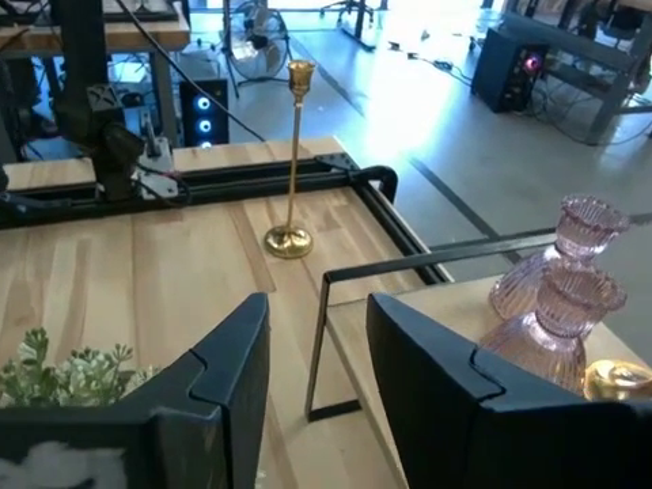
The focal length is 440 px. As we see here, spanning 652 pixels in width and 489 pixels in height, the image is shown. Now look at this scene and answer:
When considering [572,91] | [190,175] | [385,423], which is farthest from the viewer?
[572,91]

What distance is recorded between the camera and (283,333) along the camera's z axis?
0.48m

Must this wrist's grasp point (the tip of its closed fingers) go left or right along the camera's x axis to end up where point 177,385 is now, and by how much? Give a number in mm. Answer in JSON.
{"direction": "left", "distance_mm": 21}

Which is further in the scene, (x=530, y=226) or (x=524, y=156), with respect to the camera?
(x=524, y=156)

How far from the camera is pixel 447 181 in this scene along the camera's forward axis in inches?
96.03

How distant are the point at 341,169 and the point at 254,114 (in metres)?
2.28

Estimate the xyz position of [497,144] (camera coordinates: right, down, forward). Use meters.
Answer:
(1.069, -0.628, 2.848)

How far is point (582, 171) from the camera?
8.677ft

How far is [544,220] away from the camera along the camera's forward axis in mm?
2231

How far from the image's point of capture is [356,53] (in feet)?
13.30

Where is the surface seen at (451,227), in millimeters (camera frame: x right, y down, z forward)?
(578, -80, 2104)

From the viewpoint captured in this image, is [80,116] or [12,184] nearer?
[80,116]

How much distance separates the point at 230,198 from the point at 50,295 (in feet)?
0.93

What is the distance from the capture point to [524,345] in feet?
0.85

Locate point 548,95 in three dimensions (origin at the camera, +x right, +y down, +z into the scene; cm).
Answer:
(155.8, -105.2, 322.3)

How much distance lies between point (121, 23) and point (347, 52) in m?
3.00

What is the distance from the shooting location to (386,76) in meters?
3.64

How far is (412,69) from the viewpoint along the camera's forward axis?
3.80 meters

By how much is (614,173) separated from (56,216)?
292.7 centimetres

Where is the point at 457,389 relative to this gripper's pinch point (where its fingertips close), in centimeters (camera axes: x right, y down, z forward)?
(1.9, 0.4, -4.4)

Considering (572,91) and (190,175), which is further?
(572,91)

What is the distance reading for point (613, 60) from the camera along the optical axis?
2744 mm

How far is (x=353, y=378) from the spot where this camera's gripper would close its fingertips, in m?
0.19

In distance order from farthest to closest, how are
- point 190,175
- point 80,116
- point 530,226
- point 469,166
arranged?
point 469,166 → point 530,226 → point 190,175 → point 80,116

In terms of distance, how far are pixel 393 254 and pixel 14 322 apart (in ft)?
1.52

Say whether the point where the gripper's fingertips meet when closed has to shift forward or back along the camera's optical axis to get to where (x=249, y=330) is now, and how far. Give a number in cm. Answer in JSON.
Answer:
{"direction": "back", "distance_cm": 3.0}

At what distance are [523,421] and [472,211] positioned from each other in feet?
7.51
